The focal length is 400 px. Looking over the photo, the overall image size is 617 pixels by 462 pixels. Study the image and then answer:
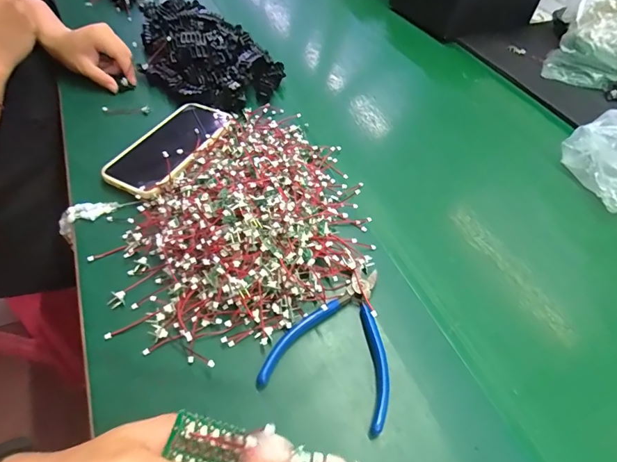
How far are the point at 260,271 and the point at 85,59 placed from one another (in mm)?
448

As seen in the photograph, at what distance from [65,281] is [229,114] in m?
0.437

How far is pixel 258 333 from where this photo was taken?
35.5cm

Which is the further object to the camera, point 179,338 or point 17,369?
point 17,369

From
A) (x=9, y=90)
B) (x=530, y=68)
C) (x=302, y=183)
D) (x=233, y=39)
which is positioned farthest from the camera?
(x=530, y=68)

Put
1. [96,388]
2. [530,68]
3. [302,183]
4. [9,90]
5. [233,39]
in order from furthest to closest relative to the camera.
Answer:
[530,68] > [233,39] > [9,90] > [302,183] > [96,388]

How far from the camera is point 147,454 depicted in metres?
0.220

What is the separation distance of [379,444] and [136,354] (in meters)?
0.209

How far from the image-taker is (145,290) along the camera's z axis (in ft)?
1.239

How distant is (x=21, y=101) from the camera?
517 mm

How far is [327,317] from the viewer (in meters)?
0.371

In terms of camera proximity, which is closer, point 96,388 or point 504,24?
point 96,388

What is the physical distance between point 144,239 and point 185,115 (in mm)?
209

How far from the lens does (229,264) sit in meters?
0.363

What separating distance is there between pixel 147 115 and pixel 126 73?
0.095m

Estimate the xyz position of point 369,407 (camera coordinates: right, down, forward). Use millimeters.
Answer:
(48, 140, 326)

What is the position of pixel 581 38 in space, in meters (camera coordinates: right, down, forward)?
(0.453, -0.321, 0.682)

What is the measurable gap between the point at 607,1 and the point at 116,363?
0.875 meters

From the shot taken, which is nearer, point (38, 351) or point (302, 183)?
point (302, 183)

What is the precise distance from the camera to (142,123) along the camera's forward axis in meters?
0.557

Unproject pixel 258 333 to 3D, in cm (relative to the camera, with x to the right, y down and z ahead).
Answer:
(-4.4, 9.0, 35.5)

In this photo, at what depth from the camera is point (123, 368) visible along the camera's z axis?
335mm

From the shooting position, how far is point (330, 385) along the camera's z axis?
1.098 ft
